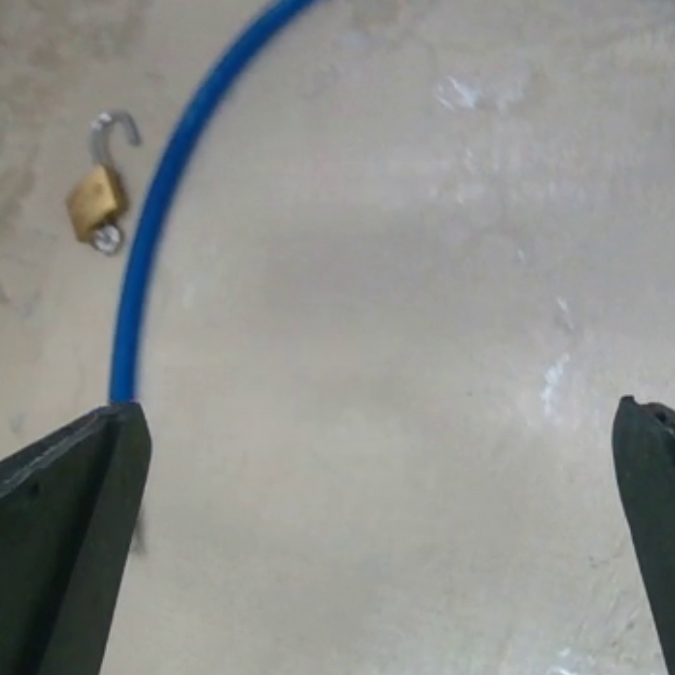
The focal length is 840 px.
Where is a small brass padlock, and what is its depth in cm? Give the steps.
Position in the image: (95, 202)
Edges: (91, 245), (112, 111)
Size in the image = √((112 - 91)² + (245 - 111)²) = 136 px
Physical size ≈ 8.4 cm
Distance = focal length · physical size / size in the image = 840 · 8.4 / 136 = 51.9 cm
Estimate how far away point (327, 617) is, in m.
0.355
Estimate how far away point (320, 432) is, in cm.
37.7
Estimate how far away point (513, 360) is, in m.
0.333
